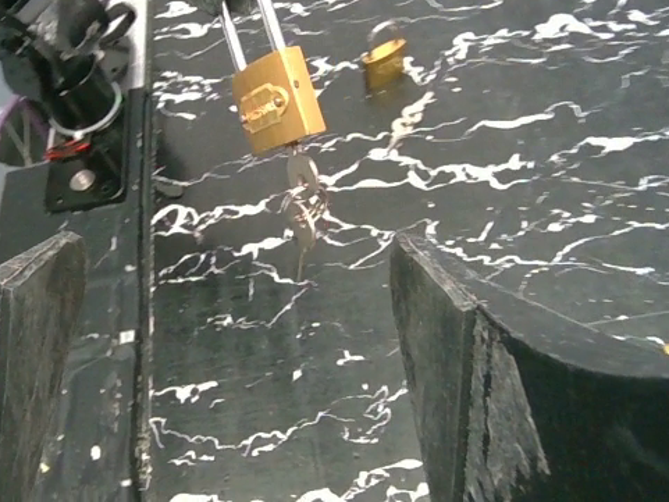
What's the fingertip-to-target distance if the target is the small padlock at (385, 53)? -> About 365 mm.
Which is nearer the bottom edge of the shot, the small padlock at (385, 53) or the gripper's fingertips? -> The gripper's fingertips.
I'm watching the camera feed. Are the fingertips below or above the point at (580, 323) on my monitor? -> Above.
